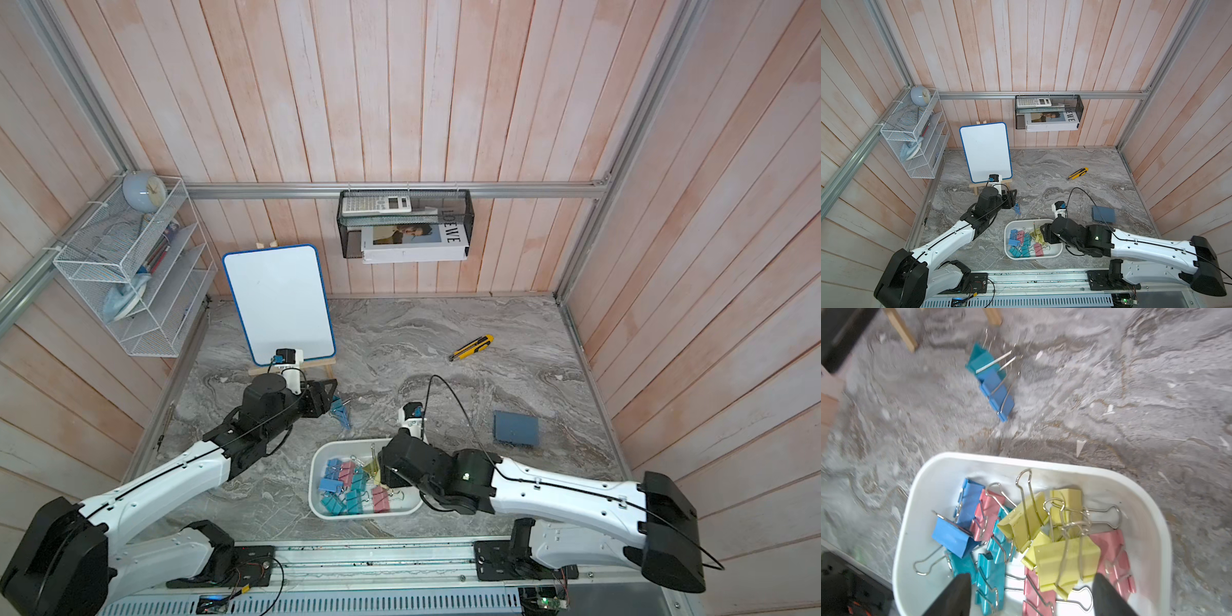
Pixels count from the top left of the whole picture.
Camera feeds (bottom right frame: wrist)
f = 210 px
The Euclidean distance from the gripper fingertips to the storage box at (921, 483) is 18.6 centimeters.
